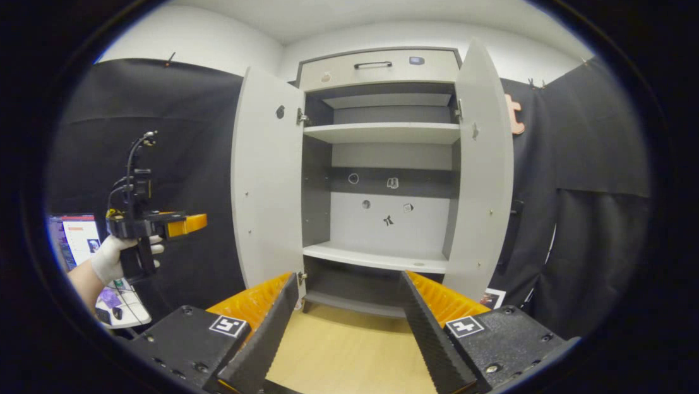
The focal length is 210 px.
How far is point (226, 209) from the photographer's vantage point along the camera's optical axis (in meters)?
1.05

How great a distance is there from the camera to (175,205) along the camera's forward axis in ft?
2.58

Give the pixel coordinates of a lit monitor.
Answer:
(80,234)

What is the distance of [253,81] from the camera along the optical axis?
36.1 centimetres

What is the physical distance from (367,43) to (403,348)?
6.780ft

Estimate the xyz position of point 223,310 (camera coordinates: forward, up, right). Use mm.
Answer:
(78, -70, -69)

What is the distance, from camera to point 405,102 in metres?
0.71

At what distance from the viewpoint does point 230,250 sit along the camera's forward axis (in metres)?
1.03

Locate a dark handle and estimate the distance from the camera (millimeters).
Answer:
[374,65], 515 millimeters

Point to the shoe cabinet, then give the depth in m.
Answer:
(382, 155), 0.873 m

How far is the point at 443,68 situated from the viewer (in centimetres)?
44.3

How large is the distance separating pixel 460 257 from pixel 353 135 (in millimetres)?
551

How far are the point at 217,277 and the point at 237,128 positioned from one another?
1.18m

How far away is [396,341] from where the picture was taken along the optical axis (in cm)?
59.5

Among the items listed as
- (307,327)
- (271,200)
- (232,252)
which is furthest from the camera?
(232,252)

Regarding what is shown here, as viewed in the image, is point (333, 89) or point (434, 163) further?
point (434, 163)

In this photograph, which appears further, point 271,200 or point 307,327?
point 307,327

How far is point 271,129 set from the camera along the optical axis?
1.529ft

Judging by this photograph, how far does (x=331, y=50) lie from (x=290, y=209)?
1.50 metres

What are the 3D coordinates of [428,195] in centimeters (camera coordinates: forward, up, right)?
(84.7, 0.6, 34.8)
